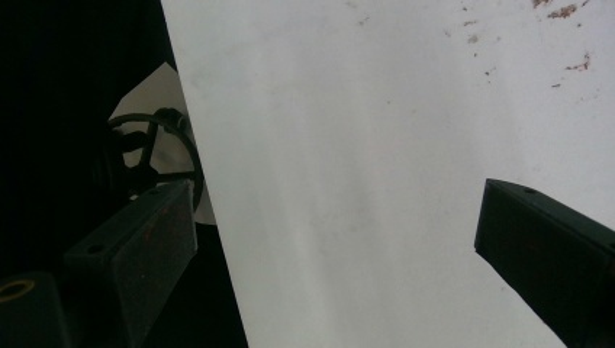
Input: Guess how far the point at [573, 316] is from the lens. Roughly is fine.
Output: 66mm
Input: Guess how far the point at [155, 94] is from the lens. Roughly is fine.
Output: 835mm
Input: Guess how far the point at [187, 31] is from the lens. Roughly is fine.
Output: 202mm
Input: Guess how far the point at [540, 134] is from the lens. Roughly is fine.
Output: 191mm
Input: Guess how far the point at [512, 52] is from the lens. Roughly is fine.
Output: 191mm
Input: Guess how far the point at [36, 208] is from the lens. Roughly is fine.
Output: 288mm
Input: Give me the range from the camera to the point at [68, 63]. Roughly is fine.
Output: 320mm
Input: Report the point-to-point distance between the point at [573, 316] and the point at [540, 134]. Roughly is fine.
Output: 161mm
